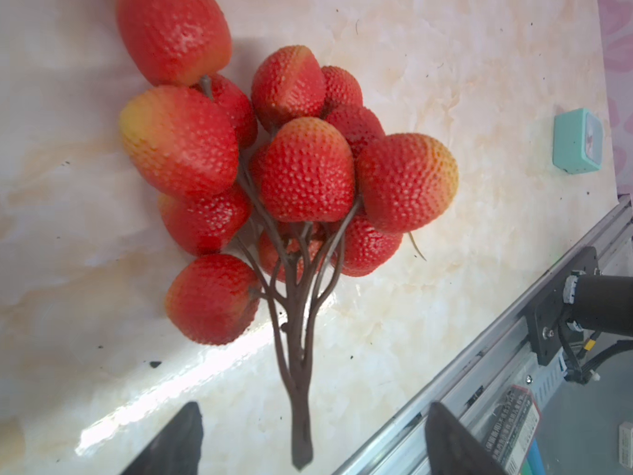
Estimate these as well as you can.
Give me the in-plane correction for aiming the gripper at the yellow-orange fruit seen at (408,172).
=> Pointing the fingers straight at the yellow-orange fruit seen at (408,172) calls for a shift of 35 mm right and 58 mm up.
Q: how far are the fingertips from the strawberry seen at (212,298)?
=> The distance from the fingertips to the strawberry seen at (212,298) is 55 mm.
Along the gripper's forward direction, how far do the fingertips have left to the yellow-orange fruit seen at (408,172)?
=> Only counting the approach direction, the yellow-orange fruit seen at (408,172) is forward of the fingertip plane by 47 mm.
